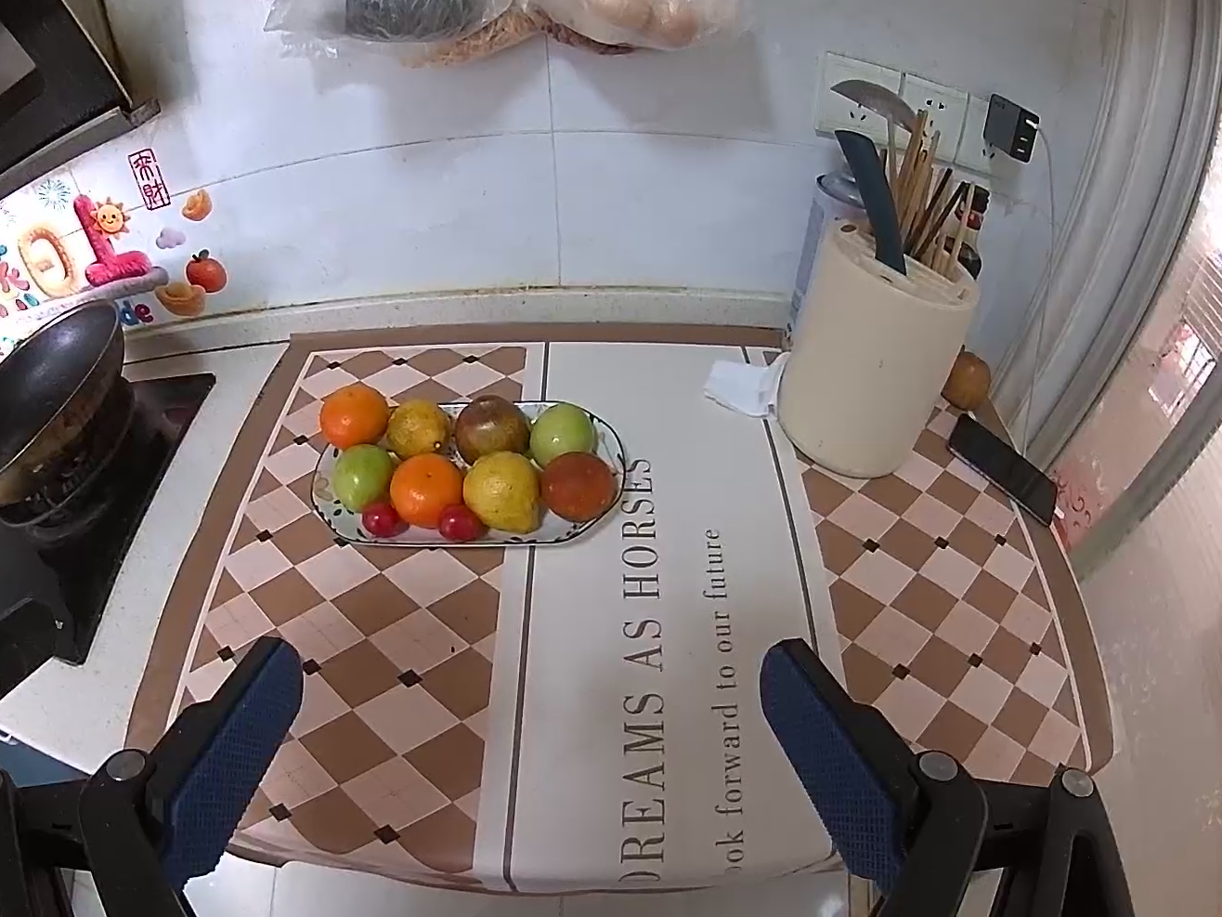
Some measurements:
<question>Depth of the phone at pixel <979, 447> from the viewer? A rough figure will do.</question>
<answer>49 cm.</answer>
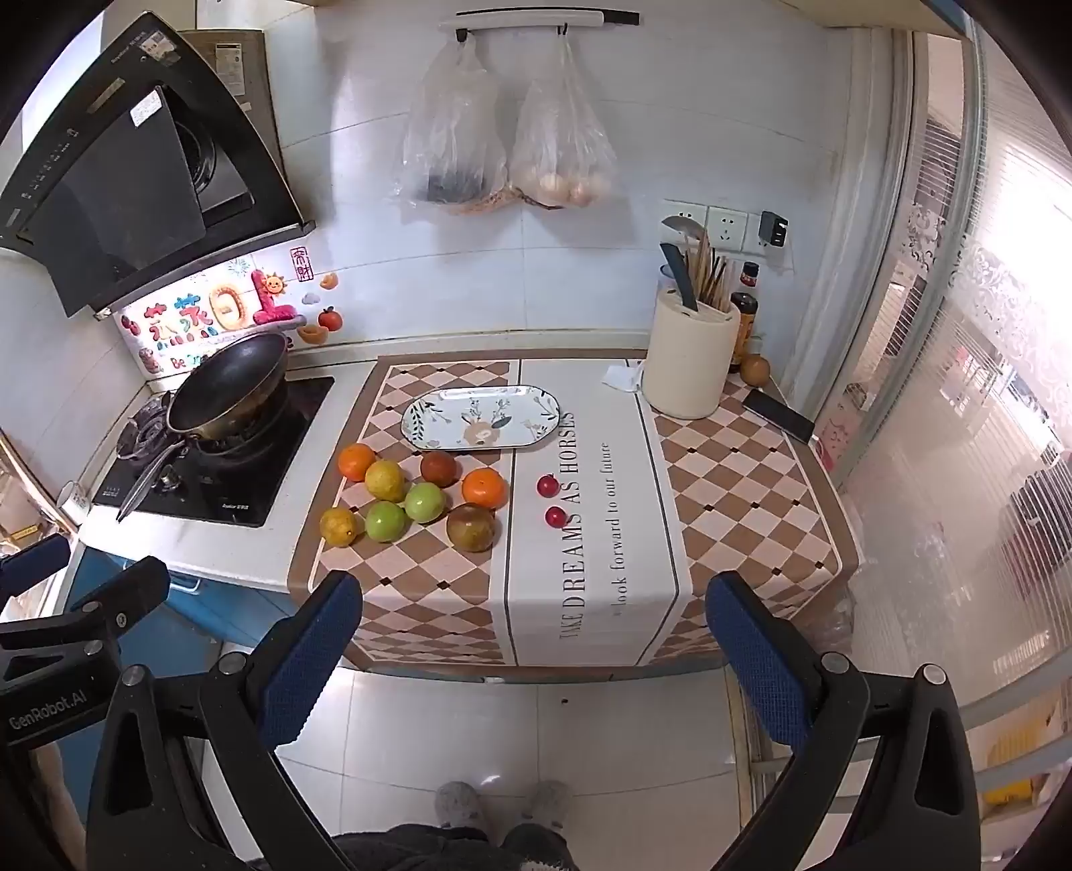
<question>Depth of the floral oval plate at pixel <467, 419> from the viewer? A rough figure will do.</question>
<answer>74 cm.</answer>
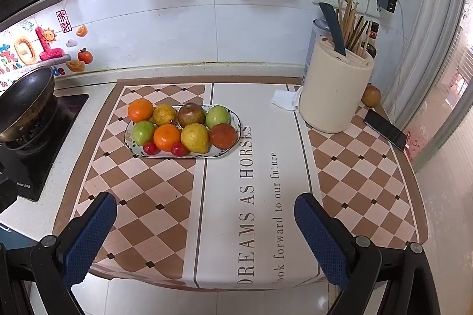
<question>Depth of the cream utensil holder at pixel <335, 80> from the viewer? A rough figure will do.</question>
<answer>40 cm.</answer>
